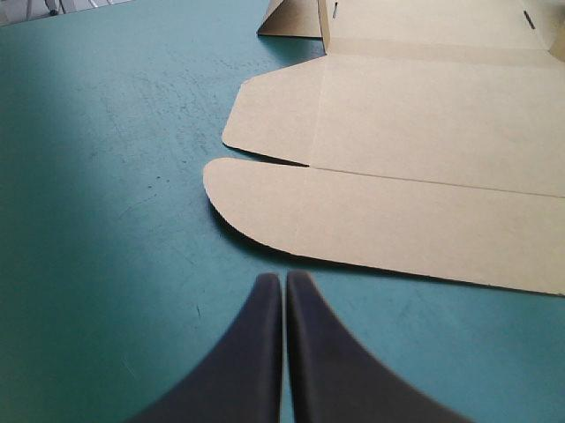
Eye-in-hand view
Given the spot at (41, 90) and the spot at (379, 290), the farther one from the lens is the spot at (41, 90).
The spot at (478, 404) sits 263 millimeters from the camera.
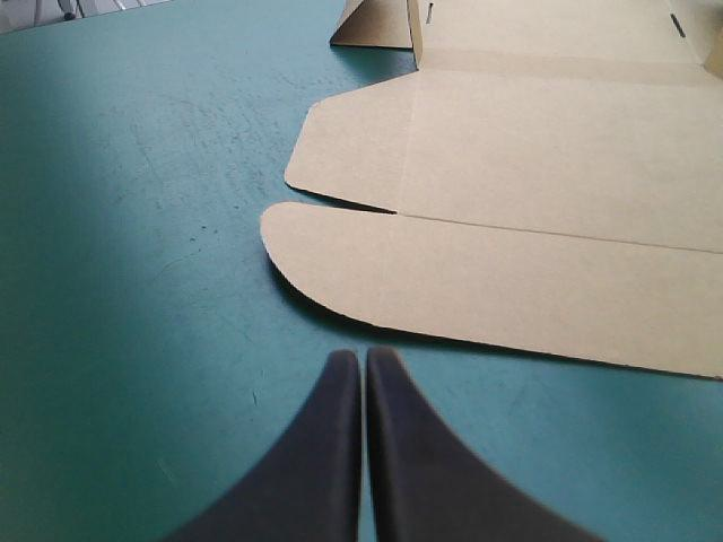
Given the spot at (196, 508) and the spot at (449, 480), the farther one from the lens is the spot at (196, 508).
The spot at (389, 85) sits 556 millimeters from the camera.
